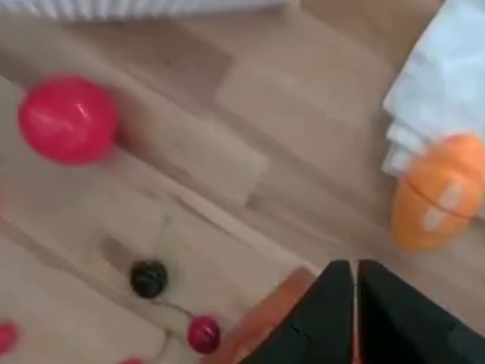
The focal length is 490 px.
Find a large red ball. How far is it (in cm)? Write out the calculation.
Pixel: (67, 112)
Opposite edges: (67, 75), (67, 164)
Size in pixels = 164 - 75 = 89 px
Real size ≈ 5.2 cm
Depth = focal length * real size / size in pixels = 490 * 5.2 / 89 = 28.6 cm
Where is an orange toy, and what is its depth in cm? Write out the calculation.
Pixel: (442, 188)
Opposite edges: (439, 143), (439, 245)
Size in pixels = 245 - 143 = 102 px
Real size ≈ 5.6 cm
Depth = focal length * real size / size in pixels = 490 * 5.6 / 102 = 26.9 cm
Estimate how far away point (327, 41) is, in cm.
29.3
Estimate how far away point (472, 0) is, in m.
0.268
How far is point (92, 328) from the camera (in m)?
0.335
